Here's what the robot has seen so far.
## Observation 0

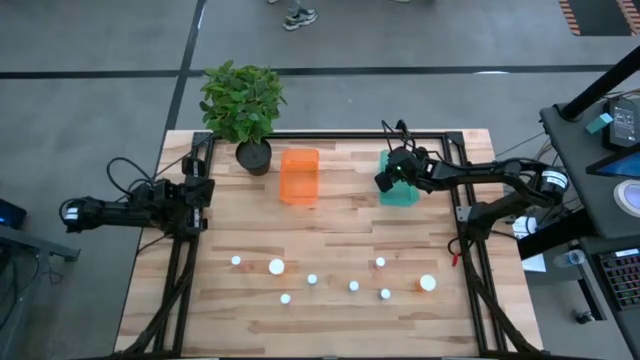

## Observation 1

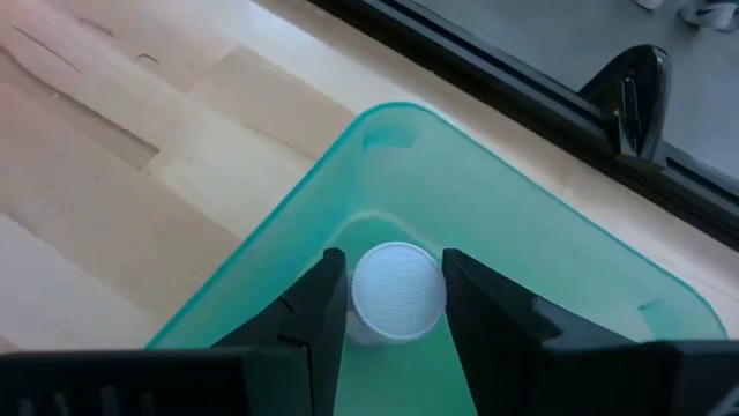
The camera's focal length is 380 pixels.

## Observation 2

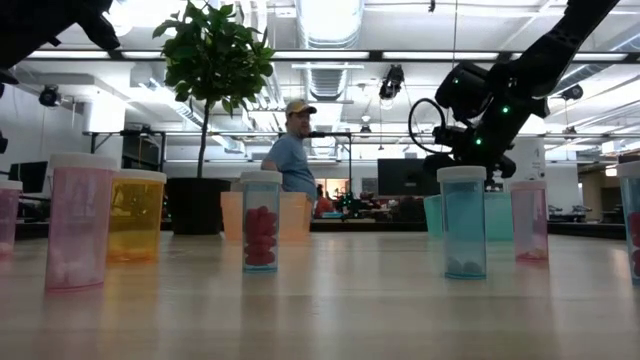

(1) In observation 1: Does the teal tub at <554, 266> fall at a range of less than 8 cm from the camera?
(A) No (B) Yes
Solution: A
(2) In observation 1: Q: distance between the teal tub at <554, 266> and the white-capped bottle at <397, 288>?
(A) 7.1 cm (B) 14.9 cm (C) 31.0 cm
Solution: A
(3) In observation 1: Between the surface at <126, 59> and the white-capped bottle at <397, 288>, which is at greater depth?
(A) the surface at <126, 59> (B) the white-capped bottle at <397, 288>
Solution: A
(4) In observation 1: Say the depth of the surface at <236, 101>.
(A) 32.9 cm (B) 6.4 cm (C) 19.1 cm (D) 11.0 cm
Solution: C
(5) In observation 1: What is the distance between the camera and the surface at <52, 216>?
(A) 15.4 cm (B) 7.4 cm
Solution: A
